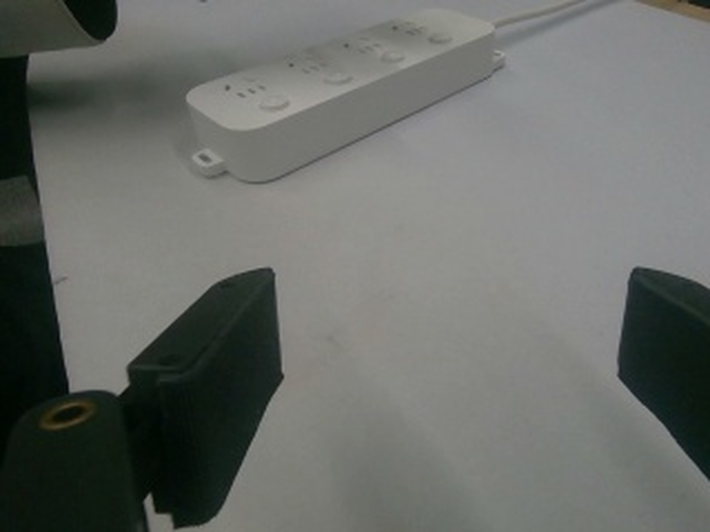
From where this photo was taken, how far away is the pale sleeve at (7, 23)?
28.7 cm
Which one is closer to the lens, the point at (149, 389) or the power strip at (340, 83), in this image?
The point at (149, 389)
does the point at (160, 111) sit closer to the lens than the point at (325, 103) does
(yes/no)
No
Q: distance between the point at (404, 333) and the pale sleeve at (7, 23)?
28.7 cm
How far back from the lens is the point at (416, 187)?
24.6 cm
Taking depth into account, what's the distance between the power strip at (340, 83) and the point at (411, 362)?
17.1 cm
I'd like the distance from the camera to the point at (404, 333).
18.1 cm
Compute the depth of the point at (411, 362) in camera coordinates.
17.2 cm
